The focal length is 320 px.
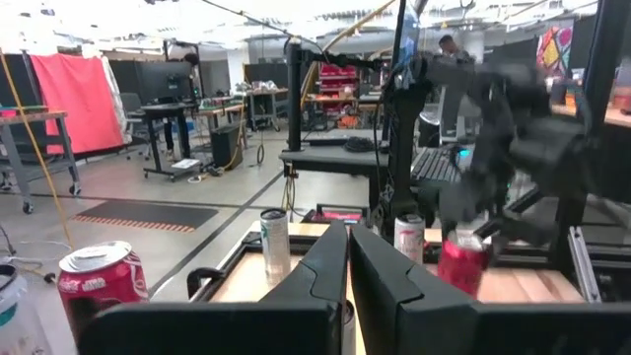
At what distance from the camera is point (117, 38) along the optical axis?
4872 millimetres

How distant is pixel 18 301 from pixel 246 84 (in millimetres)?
5558

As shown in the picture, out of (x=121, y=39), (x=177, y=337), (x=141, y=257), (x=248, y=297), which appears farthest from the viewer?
(x=121, y=39)

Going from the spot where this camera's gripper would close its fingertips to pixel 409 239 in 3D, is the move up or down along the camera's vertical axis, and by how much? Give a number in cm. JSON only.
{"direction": "down", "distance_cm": 9.4}

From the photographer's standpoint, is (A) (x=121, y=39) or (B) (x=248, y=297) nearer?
(B) (x=248, y=297)

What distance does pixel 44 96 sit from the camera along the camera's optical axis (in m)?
4.018

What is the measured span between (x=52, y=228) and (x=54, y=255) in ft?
1.948

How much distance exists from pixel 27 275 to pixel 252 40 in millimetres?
4353

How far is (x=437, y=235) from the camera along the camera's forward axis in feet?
2.789

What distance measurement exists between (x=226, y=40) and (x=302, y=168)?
4763mm

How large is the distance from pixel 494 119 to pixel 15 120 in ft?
13.535

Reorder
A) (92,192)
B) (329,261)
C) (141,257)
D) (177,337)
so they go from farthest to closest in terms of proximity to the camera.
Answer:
(92,192)
(141,257)
(329,261)
(177,337)

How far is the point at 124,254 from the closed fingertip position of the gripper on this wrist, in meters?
0.271

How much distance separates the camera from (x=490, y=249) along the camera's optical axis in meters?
0.443

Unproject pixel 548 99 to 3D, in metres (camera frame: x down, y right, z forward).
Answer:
(-0.104, 0.295, 0.405)

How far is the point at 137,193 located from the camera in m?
3.640

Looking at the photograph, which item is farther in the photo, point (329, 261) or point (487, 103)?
point (487, 103)

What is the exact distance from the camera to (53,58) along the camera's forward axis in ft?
13.487

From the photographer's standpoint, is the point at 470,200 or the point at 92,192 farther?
the point at 92,192

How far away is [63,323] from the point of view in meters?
1.750

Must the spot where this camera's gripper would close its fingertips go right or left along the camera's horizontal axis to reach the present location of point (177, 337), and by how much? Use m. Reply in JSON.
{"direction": "left", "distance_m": 0.026}

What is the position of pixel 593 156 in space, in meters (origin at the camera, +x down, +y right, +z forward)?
(-0.027, 0.307, 0.353)

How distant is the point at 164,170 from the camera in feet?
13.677

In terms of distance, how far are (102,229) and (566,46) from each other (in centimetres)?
489.0

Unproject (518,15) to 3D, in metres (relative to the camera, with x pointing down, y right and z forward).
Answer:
(-2.332, 2.820, 4.461)

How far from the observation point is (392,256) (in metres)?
0.078

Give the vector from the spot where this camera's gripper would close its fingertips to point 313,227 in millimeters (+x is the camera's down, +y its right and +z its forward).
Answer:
(117, -25, 823)
